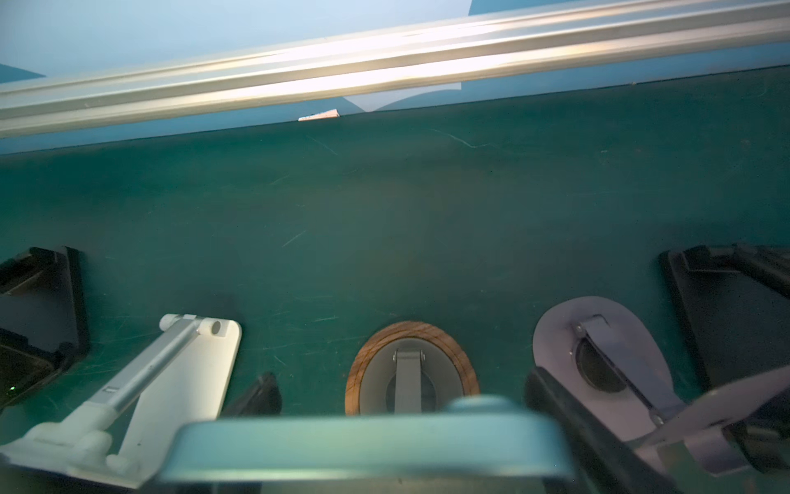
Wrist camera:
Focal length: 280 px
Which direction of camera yaw, right or left, would take the grey-based stand @ (556, 329) farther from the middle of the image?
left
Where, left or right, would the grey-based stand @ (556, 329) be in a left-right mirrored copy of the picture?
left
